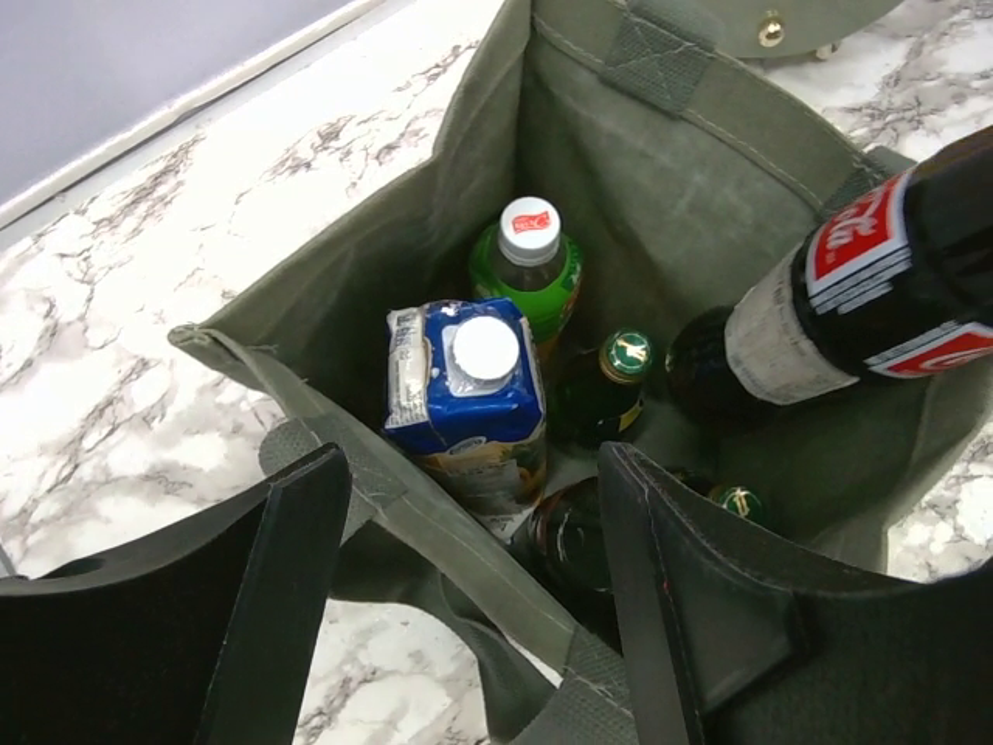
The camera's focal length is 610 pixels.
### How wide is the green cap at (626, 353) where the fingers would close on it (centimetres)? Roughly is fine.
3 centimetres

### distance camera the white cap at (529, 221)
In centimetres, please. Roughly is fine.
30 centimetres

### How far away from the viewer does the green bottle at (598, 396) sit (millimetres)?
365 millimetres

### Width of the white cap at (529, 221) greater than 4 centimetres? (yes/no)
No

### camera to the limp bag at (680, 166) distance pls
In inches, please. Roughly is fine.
11 inches

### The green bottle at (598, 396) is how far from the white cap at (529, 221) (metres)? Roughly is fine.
0.12 metres

